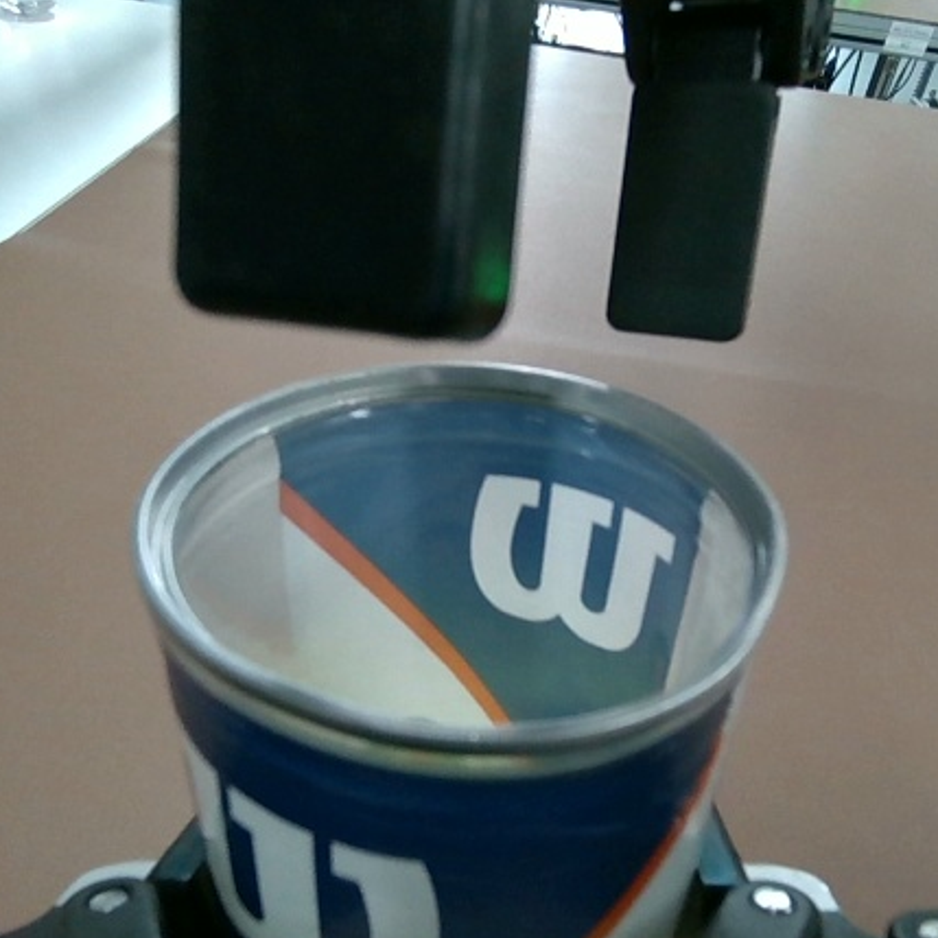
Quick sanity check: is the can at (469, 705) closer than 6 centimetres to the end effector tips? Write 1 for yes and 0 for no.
1
